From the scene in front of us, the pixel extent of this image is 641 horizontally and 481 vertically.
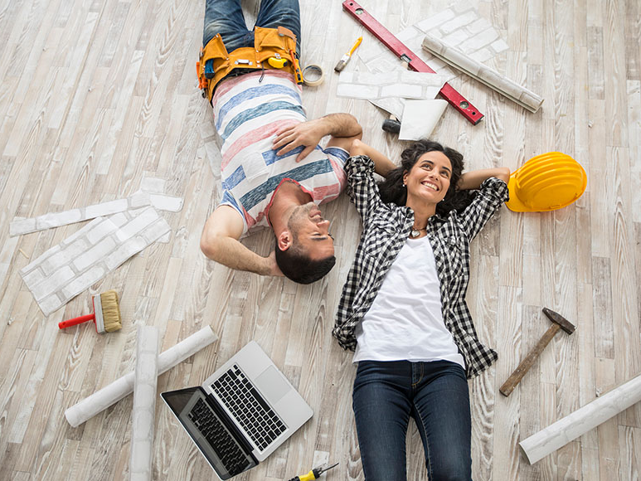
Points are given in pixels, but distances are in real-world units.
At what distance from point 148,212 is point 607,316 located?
78.7 inches

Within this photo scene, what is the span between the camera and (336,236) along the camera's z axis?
2.16 m

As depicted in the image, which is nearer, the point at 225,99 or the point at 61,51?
the point at 225,99

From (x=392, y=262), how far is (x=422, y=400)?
51cm

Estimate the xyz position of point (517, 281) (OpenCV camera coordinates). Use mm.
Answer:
(827, 172, 2051)

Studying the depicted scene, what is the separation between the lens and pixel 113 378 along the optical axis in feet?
6.54

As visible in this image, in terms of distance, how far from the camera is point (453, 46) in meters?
2.45

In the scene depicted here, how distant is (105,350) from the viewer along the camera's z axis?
204 centimetres

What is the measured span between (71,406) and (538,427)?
1.80 meters

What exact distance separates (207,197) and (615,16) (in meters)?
2.21

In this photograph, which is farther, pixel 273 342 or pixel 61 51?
pixel 61 51

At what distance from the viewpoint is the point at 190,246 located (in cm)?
219

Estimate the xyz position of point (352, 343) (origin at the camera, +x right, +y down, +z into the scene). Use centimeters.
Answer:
(12, 40, 191)

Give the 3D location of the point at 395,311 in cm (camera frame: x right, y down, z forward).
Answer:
(27, 26, 179)

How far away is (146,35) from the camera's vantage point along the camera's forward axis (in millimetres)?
2602

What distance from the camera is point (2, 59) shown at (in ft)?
8.55

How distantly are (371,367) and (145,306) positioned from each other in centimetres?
100

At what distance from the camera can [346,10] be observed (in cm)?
257

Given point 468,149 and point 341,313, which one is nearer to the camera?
point 341,313

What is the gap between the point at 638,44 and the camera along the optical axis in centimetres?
238

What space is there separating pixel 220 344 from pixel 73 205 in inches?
37.8
